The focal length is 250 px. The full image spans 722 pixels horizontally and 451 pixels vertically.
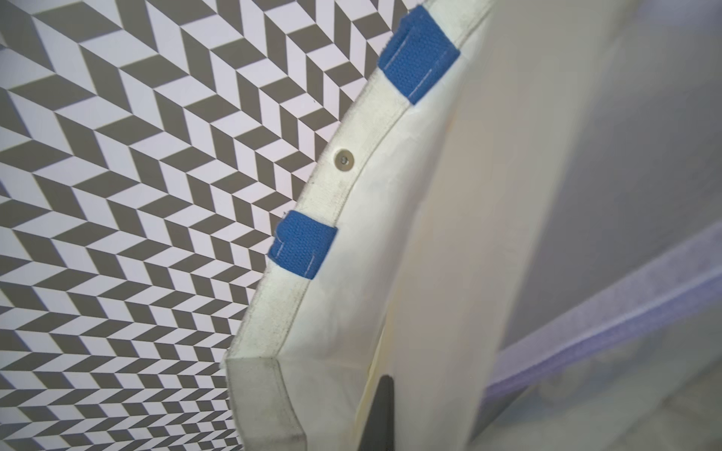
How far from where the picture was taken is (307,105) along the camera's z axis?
0.270m

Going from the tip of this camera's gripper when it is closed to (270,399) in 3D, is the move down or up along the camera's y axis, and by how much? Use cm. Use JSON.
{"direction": "down", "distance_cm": 3.0}

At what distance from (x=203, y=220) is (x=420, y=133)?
261mm

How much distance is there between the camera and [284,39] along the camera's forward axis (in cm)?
23.3

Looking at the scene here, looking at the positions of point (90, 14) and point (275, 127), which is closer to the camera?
point (90, 14)

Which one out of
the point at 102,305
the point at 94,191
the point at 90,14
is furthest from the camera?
the point at 102,305

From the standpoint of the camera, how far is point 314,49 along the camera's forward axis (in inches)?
9.80

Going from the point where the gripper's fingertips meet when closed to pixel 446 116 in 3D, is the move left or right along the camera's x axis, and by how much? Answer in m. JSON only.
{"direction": "right", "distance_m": 0.036}

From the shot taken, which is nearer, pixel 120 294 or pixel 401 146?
pixel 401 146

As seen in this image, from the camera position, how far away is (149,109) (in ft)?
0.706

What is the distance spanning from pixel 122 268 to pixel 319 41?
30.1 centimetres

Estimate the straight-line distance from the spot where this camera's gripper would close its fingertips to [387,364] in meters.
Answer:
0.006

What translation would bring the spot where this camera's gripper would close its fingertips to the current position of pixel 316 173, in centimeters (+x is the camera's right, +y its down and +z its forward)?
(-3.5, -8.5, 4.8)

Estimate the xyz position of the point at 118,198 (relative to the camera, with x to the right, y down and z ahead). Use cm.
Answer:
(-24.4, -3.5, 23.6)

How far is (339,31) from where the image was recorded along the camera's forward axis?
25.1cm

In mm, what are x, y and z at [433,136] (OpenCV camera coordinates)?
(30, -53, 140)

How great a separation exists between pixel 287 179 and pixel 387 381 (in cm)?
26.5

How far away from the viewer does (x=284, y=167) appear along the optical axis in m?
0.290

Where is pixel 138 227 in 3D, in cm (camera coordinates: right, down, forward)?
(-24.4, -0.9, 25.5)

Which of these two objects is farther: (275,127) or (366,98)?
(275,127)

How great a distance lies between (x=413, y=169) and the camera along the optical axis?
0.148 metres

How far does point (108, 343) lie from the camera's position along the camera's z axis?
0.300 m

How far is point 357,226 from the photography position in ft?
0.509

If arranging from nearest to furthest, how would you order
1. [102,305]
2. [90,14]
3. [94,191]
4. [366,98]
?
[366,98] → [90,14] → [94,191] → [102,305]

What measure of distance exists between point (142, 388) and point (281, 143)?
38.0 cm

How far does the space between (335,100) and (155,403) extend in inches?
19.03

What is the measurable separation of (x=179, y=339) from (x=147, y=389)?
0.310 ft
